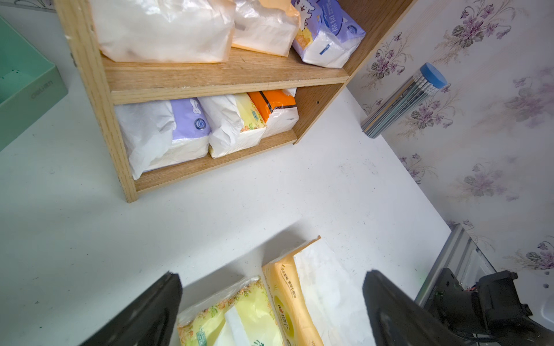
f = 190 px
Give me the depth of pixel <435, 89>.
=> ~46.5cm.
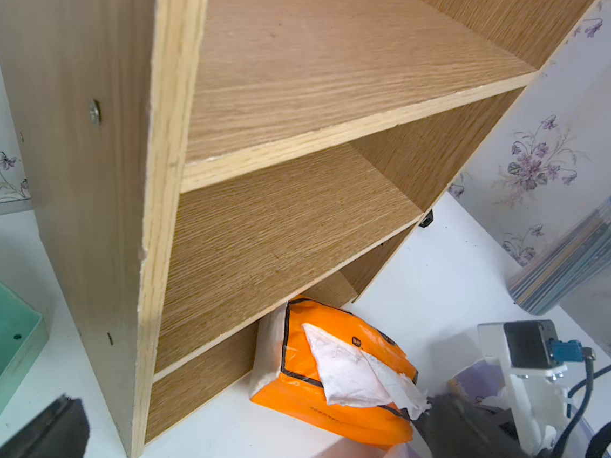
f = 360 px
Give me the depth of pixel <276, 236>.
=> ~31.1cm.
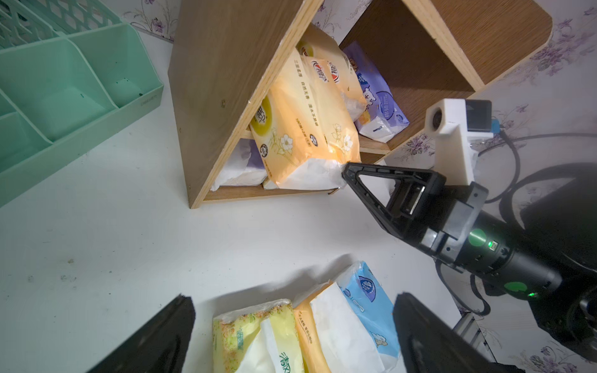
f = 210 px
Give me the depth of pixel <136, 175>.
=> ~29.0cm.
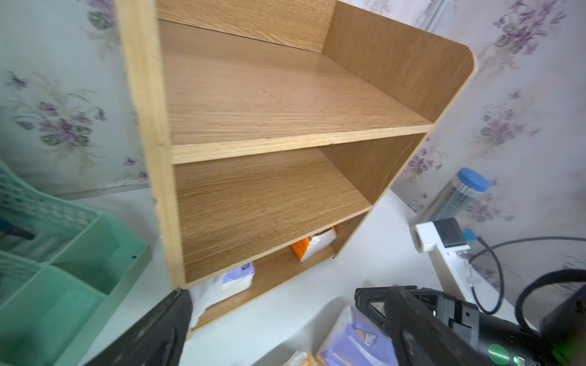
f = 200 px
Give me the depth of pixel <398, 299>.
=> ~8.7cm.
